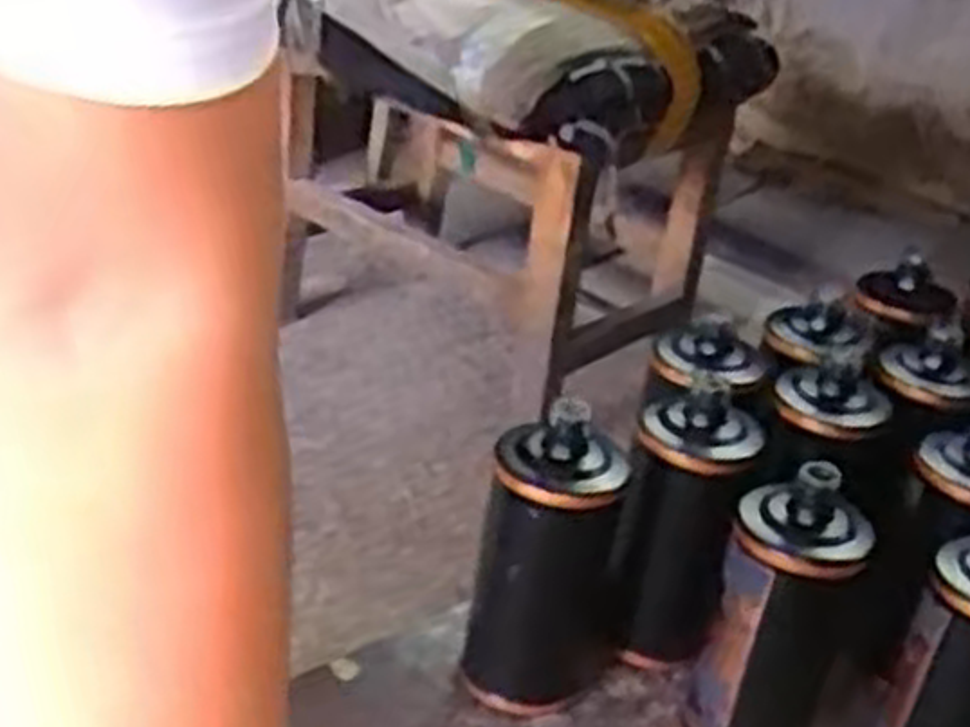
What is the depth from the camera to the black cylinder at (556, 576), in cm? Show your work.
Edge pixels: (572, 398), (522, 715)
Physical span across the view ≈ 19.1 cm
Span in pixels = √((572 - 522)² + (715 - 398)²) = 321 px
Focal length ≈ 1390 px
Depth = focal length × physical span / span in pixels = 1390 × 19.1 / 321 = 82.7 cm
